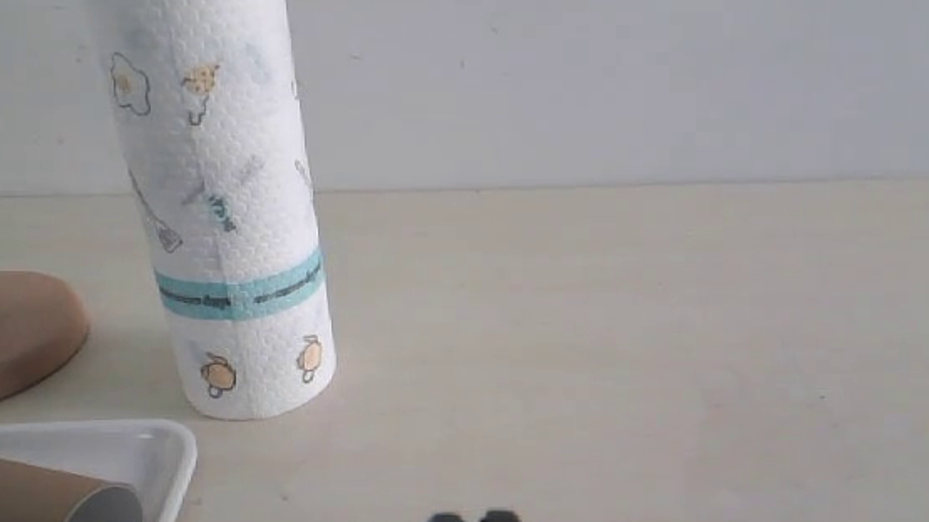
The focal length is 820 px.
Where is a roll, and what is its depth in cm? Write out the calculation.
Location: (198, 56)
Endpoints: (137, 207), (310, 181)
Span in pixels = √((310 − 137)² + (207 − 181)²) = 175 px
Actual span ≈ 7.7 cm
Depth = focal length × actual span ÷ span in pixels = 820 × 7.7 ÷ 175 = 36.1 cm
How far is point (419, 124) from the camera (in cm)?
63.3
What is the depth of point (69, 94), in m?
0.625
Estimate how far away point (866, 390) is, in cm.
43.8
